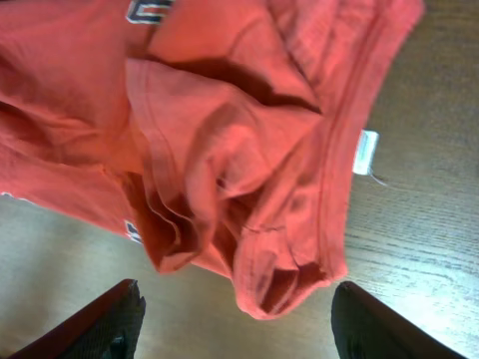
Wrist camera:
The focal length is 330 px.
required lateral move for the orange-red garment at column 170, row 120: left
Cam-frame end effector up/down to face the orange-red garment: up
